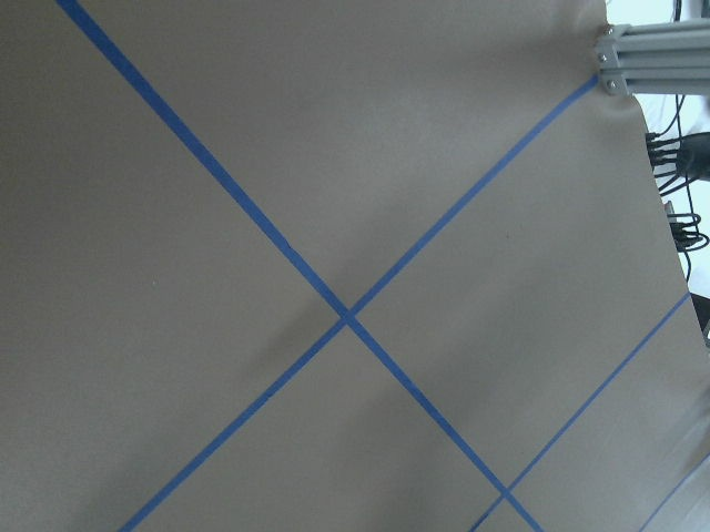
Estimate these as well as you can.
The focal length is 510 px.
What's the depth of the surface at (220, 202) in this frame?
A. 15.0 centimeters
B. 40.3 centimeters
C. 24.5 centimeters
B. 40.3 centimeters
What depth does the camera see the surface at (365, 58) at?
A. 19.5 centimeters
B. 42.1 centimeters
B. 42.1 centimeters
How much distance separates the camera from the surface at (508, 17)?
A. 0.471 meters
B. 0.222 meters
A. 0.471 meters
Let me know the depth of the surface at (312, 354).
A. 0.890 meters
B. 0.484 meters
B. 0.484 meters
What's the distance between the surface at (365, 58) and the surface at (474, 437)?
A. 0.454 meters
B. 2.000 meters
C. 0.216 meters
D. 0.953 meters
A. 0.454 meters
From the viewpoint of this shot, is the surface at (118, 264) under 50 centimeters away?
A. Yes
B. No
A. Yes
